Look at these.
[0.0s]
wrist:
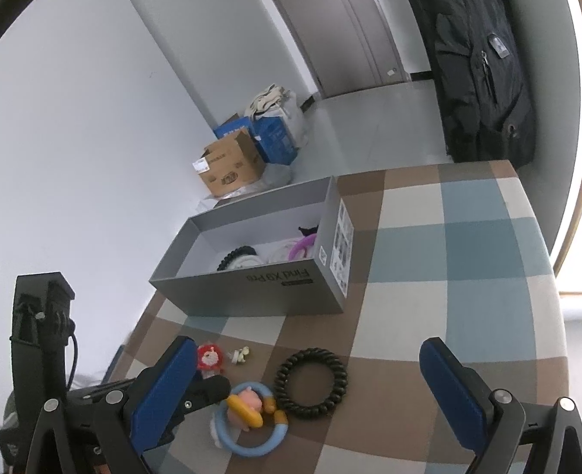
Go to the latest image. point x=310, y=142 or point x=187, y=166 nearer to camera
point x=187, y=166

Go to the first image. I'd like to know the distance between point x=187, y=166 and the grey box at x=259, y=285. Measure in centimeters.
121.4

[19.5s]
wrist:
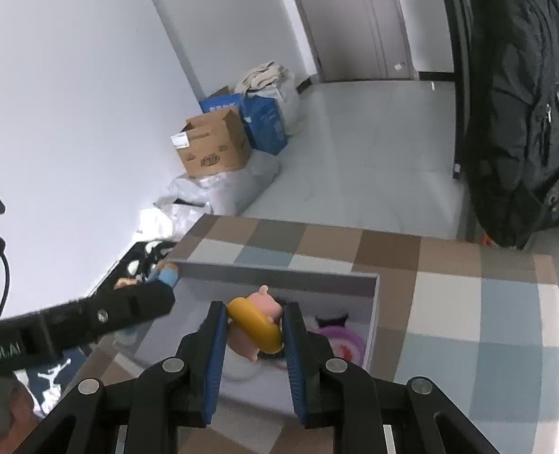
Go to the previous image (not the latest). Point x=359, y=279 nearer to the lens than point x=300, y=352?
No.

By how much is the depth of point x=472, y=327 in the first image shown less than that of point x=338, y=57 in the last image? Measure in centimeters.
196.1

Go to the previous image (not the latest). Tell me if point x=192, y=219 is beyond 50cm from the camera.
No.

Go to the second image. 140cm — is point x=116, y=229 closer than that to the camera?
Yes.

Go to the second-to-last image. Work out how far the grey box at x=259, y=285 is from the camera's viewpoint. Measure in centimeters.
19.2

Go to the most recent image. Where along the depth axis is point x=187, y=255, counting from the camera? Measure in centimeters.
34.0

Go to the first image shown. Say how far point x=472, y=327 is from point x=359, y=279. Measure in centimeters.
9.9

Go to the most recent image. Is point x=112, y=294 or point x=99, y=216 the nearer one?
point x=112, y=294

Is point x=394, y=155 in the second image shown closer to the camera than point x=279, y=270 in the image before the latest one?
No.

